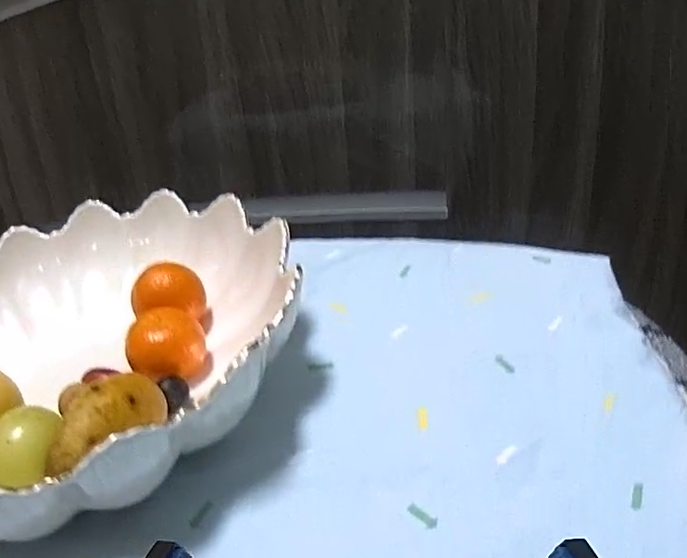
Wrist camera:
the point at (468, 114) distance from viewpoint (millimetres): 626
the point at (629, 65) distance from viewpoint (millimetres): 569
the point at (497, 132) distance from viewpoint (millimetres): 632
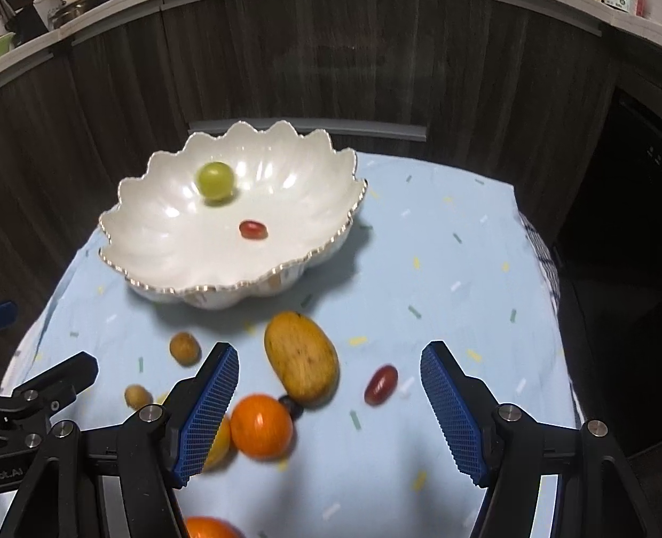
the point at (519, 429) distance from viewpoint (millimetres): 66
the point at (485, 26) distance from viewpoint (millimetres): 442
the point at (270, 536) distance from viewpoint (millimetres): 163
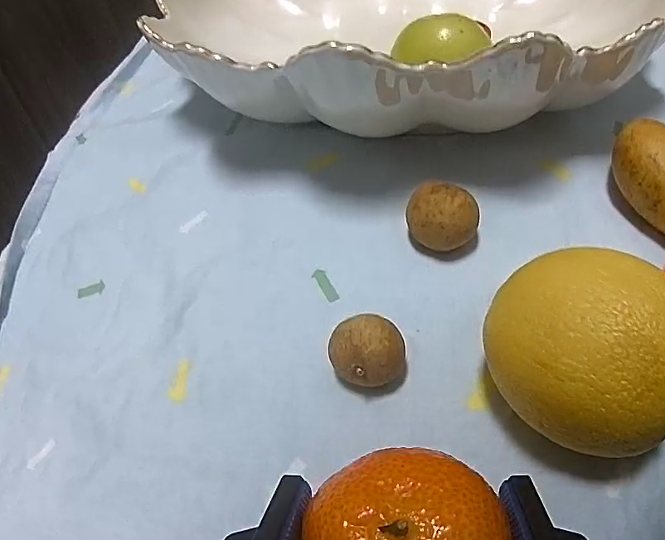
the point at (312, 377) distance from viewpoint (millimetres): 157
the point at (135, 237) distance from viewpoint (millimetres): 213
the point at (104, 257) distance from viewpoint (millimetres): 209
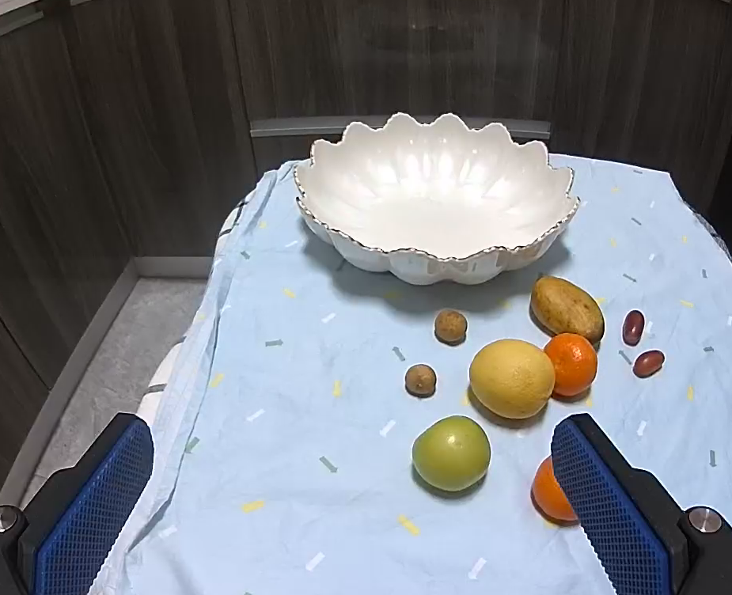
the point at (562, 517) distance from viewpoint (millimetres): 259
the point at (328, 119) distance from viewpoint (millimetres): 867
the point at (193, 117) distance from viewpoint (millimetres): 875
